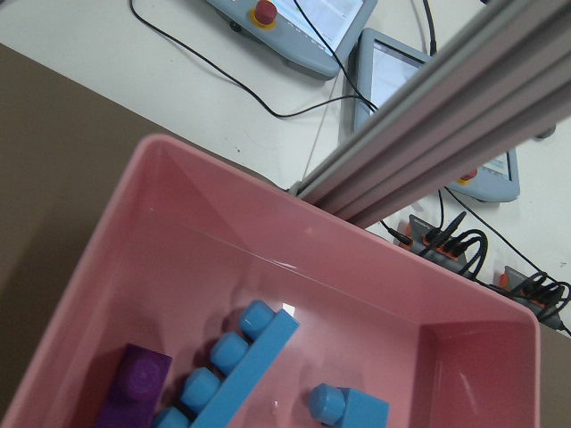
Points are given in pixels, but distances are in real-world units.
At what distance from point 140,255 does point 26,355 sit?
98 millimetres

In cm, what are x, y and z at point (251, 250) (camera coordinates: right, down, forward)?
(-3.0, 2.9, 35.4)

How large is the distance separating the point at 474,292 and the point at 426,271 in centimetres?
4.6

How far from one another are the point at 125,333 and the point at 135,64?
13.41 inches

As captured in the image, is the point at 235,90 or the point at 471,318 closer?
the point at 471,318

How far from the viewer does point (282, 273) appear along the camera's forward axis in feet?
1.196

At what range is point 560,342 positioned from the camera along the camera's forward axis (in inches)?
18.84

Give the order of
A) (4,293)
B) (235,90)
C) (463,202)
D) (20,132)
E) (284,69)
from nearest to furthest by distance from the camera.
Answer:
1. (4,293)
2. (20,132)
3. (235,90)
4. (284,69)
5. (463,202)

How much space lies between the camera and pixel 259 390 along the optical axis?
12.82 inches

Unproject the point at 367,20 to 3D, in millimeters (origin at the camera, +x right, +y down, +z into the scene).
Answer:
(128, -311, 656)

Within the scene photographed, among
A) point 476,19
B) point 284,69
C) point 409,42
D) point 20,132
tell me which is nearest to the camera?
point 476,19

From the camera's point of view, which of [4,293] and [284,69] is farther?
[284,69]

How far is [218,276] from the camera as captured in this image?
340 mm

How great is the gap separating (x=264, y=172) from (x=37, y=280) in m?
0.293

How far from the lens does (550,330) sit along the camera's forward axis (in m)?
0.480

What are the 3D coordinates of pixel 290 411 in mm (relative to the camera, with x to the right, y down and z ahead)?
(4, 155, 330)

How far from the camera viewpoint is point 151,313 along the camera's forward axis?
31.1cm

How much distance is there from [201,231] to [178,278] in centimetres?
4.3

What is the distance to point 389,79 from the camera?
2.063 feet

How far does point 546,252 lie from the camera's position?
2.259 feet

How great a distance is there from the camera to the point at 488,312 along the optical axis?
0.344 meters

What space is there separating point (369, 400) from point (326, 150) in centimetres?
34.3

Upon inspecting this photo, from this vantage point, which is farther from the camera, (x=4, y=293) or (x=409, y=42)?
(x=409, y=42)
